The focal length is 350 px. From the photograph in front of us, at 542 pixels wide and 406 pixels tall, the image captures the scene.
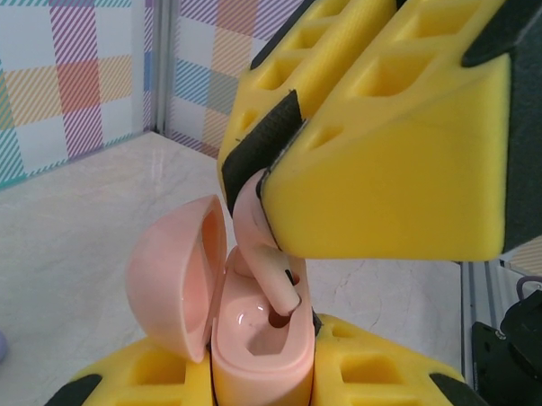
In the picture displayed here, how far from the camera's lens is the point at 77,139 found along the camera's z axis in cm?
67.9

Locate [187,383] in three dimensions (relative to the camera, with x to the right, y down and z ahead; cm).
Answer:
(-1.4, 3.1, 6.0)

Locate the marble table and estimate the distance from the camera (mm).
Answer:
(69, 220), 519 mm

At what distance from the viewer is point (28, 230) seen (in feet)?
1.594

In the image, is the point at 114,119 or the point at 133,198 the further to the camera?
the point at 114,119

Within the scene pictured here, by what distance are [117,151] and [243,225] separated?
2.392ft

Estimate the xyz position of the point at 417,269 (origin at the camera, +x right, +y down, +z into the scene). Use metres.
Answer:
(0.251, 0.113, 0.608)

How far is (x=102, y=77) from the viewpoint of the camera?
2.232 feet

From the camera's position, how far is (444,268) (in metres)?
0.628

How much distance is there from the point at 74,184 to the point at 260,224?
62.9 cm

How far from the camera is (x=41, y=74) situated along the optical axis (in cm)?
56.5

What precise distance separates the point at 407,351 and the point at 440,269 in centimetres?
61.8

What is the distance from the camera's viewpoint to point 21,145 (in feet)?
1.891

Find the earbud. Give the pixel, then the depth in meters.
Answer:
(271, 274), 0.071 meters

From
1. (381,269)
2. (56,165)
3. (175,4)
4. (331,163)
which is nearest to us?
(331,163)

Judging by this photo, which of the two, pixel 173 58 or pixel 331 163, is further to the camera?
pixel 173 58

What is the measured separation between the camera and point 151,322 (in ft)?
0.198

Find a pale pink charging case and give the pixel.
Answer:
(258, 364)

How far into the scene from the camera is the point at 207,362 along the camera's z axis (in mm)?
69

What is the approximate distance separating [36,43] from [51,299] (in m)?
0.404
